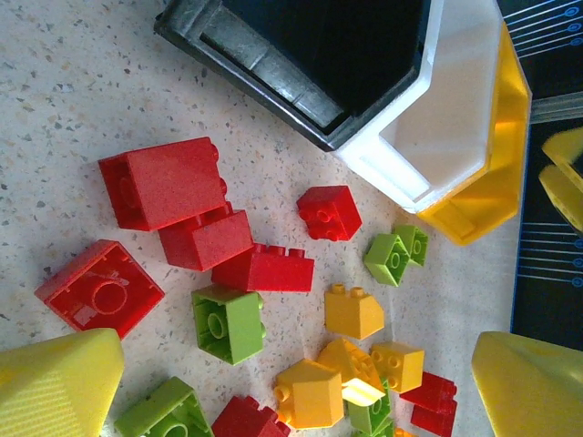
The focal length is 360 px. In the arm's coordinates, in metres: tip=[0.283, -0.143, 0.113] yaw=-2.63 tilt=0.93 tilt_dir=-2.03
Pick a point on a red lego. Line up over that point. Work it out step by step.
Red lego: pixel (102, 290)
Going straight down, the gripper lands at: (155, 299)
Offset right in the picture: about -0.019 m
Offset up in the picture: about 0.006 m
Picture right, in the arm's axes = (cos(yaw), sin(yaw)) = (cos(-2.63), sin(-2.63)) = (-0.872, -0.490)
Picture up, in the arm's axes = (-sin(yaw), cos(yaw)) = (0.490, -0.872)
Move = offset right * picture right + offset up * picture up = -0.019 * (-0.872, -0.490) + 0.006 * (0.490, -0.872) = (0.020, 0.004) m
Goal = tip + move = (0.283, -0.143) + (0.020, 0.004) = (0.303, -0.139) m
Length of the move = sqrt(0.020^2 + 0.004^2) = 0.02040 m
Lined up already (within 0.02 m)? 0.02040 >= 0.02, so no
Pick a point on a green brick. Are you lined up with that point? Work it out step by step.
Green brick: pixel (230, 327)
Going straight down, the gripper lands at: (155, 299)
Offset right in the picture: about 0.033 m
Offset up in the picture: about -0.017 m
Picture right, in the arm's axes = (cos(yaw), sin(yaw)) = (cos(-2.63), sin(-2.63)) = (-0.872, -0.490)
Picture up, in the arm's axes = (-sin(yaw), cos(yaw)) = (0.490, -0.872)
Move = offset right * picture right + offset up * picture up = 0.033 * (-0.872, -0.490) + (-0.017) * (0.490, -0.872) = (-0.037, -0.001) m
Goal = tip + move = (0.283, -0.143) + (-0.037, -0.001) = (0.246, -0.144) m
Length of the move = sqrt((-0.037)^2 + (-0.001)^2) = 0.037 m
Lined up (within 0.02 m)? 0.037 >= 0.02, so no
